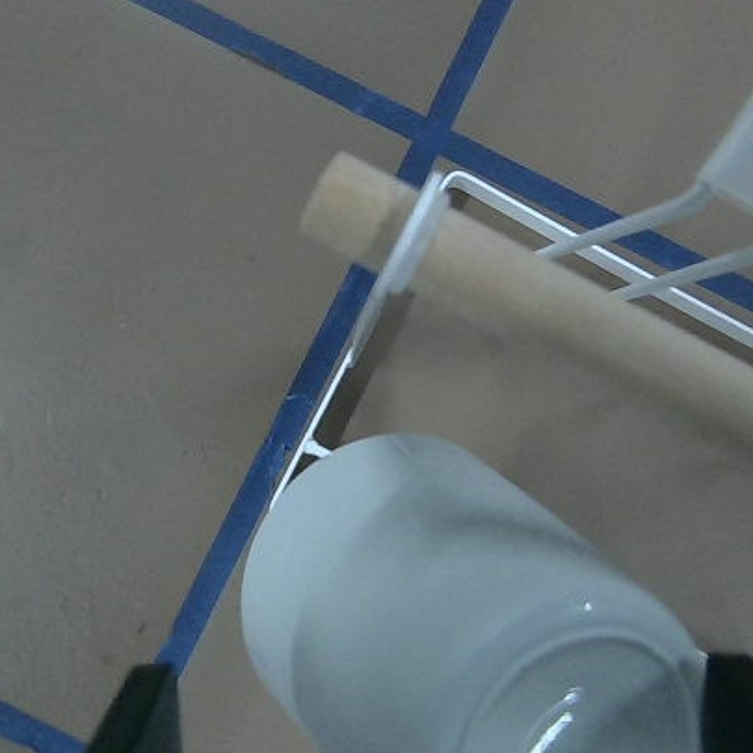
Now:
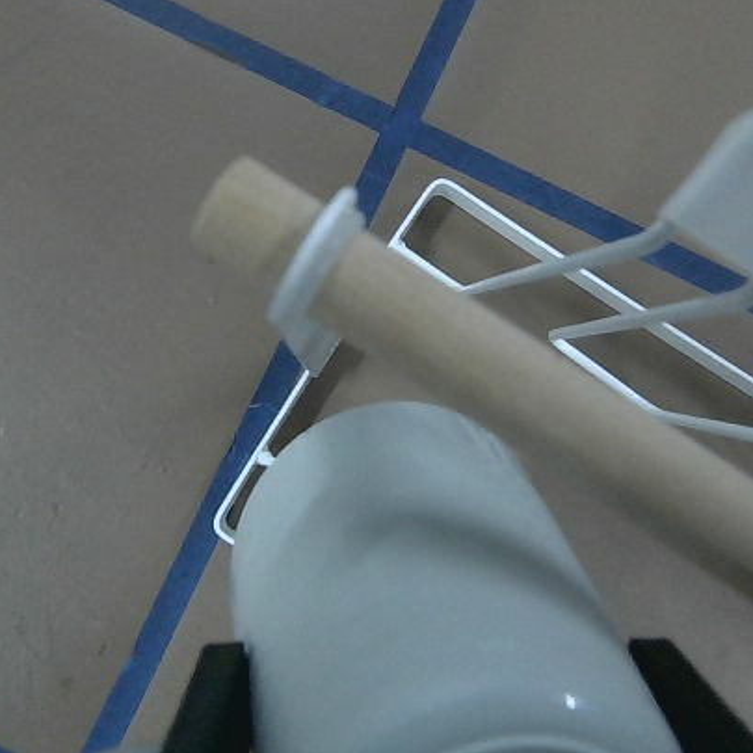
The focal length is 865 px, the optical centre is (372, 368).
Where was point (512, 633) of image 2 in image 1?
[574, 579]
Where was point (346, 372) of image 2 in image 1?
[378, 367]
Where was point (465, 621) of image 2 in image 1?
[532, 569]
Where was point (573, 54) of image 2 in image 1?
[595, 71]
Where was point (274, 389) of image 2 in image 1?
[310, 382]
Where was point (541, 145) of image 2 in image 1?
[565, 156]
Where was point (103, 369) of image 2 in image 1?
[146, 360]
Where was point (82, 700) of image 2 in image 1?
[122, 676]
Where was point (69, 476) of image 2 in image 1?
[113, 462]
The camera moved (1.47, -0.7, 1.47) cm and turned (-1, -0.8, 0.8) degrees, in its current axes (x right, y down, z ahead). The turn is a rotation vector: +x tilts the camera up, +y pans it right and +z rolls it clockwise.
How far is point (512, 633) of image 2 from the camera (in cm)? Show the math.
In image 1: (574, 579)
Lens distortion: small
Corrected for the turn = (574, 579) rotated by (1, 0.8, -0.8) degrees = (589, 561)
Parallax in x = 589 - 512 = 77 px
Pixels from centre = 589 - 372 = 217 px
Depth = (focal length × move right - pixels from centre × move ahead) / parallax = (865 × 1.47 - 217 × 1.47) / 77 = (1271.55 - 318.99) / 77 = 952.56 / 77 = 12.4 cm
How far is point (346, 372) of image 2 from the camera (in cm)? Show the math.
In image 1: (378, 367)
Lens distortion: small
Corrected for the turn = (378, 367) rotated by (1, 0.8, -0.8) degrees = (390, 352)
Parallax in x = 390 - 346 = 44 px
Pixels from centre = 390 - 372 = 18 px
Depth = (focal length × move right - pixels from centre × move ahead) / parallax = (865 × 1.47 - 18 × 1.47) / 44 = (1271.55 - 26.46) / 44 = 1245.09 / 44 = 28.3 cm
